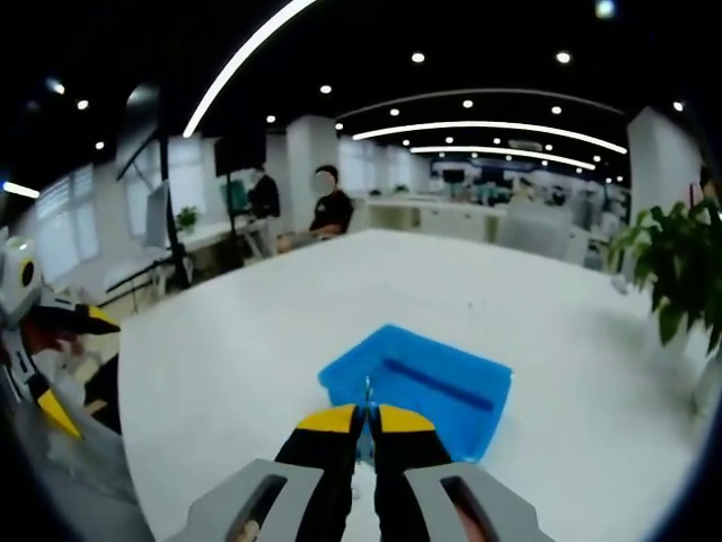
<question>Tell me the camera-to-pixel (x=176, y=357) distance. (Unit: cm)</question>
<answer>30.9 cm</answer>
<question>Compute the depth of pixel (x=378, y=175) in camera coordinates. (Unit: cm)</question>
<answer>501.3 cm</answer>
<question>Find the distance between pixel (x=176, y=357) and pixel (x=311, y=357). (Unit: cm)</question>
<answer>25.5 cm</answer>
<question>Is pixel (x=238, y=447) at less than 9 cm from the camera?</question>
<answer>No</answer>
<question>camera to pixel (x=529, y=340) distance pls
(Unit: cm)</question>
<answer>32.1 cm</answer>
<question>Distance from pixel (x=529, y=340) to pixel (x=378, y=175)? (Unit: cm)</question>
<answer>537.8 cm</answer>
